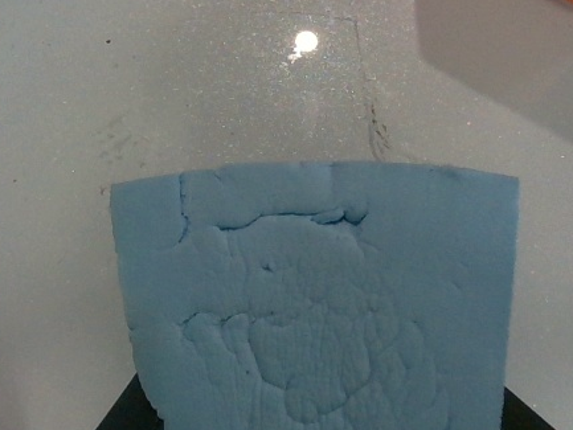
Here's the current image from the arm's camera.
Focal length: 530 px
- lens-to-surface at <201, 334> distance: 76mm
- 3D dist the surface at <201, 334> to the surface at <549, 310>: 104mm
- measured distance the surface at <50, 365> to the surface at <426, 265>: 117mm
